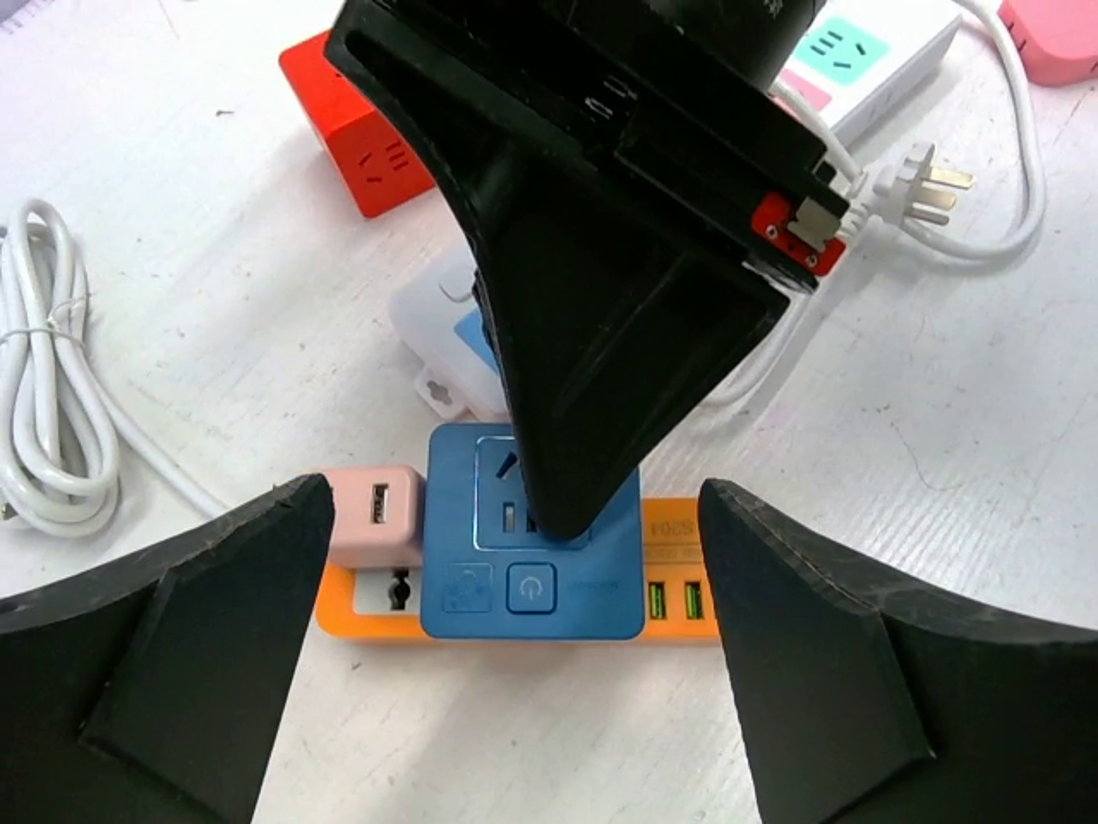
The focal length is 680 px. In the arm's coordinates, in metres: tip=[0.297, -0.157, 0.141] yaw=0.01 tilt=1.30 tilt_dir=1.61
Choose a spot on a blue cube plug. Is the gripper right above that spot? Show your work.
Blue cube plug: at (534, 567)
Going straight down, the gripper lands at: (554, 590)
Gap right in the image ≈ 0.002 m
Gap up in the image ≈ -0.009 m (as if seen from straight overhead; perspective puts the point's pixel above the landing spot)
Image right, in the arm's axes = (cos(yaw), sin(yaw)) = (cos(0.01), sin(0.01)) = (1.000, 0.010)
Image up, in the arm's axes = (-sin(yaw), cos(yaw)) = (-0.010, 1.000)
Move = gap right × image right + gap up × image up = 0.002 × (1.000, 0.010) + (-0.009) × (-0.010, 1.000) = (0.002, -0.009) m
Goal = tip + move = (0.297, -0.157) + (0.002, -0.009) = (0.299, -0.166) m
Distance to move = √(0.002² + (-0.009)²) = 0.009 m
Lined up (within 0.02 m)? 0.009 < 0.02, so yes
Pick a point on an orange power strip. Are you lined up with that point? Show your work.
Orange power strip: at (687, 605)
Going straight down, the gripper lands at: (554, 590)
Gap right in the image ≈ 0.046 m
Gap up in the image ≈ -0.012 m
Image right, in the arm's axes = (cos(yaw), sin(yaw)) = (cos(0.01), sin(0.01)) = (1.000, 0.010)
Image up, in the arm's axes = (-sin(yaw), cos(yaw)) = (-0.010, 1.000)
Move = gap right × image right + gap up × image up = 0.046 × (1.000, 0.010) + (-0.012) × (-0.010, 1.000) = (0.046, -0.012) m
Goal = tip + move = (0.297, -0.157) + (0.046, -0.012) = (0.343, -0.169) m
Distance to move = √(0.046² + (-0.012)²) = 0.048 m
Lined up (within 0.02 m)? 0.048 ≥ 0.02, so no
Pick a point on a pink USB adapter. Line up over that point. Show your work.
Pink USB adapter: at (374, 512)
Going straight down, the gripper lands at: (554, 590)
Gap right in the image ≈ -0.049 m
Gap up in the image ≈ 0.010 m
Image right, in the arm's axes = (cos(yaw), sin(yaw)) = (cos(0.01), sin(0.01)) = (1.000, 0.010)
Image up, in the arm's axes = (-sin(yaw), cos(yaw)) = (-0.010, 1.000)
Move = gap right × image right + gap up × image up = -0.049 × (1.000, 0.010) + 0.010 × (-0.010, 1.000) = (-0.049, 0.010) m
Goal = tip + move = (0.297, -0.157) + (-0.049, 0.010) = (0.248, -0.147) m
Distance to move = √((-0.049)² + 0.010²) = 0.050 m
Lined up already (within 0.02 m)? 0.050 ≥ 0.02, so no
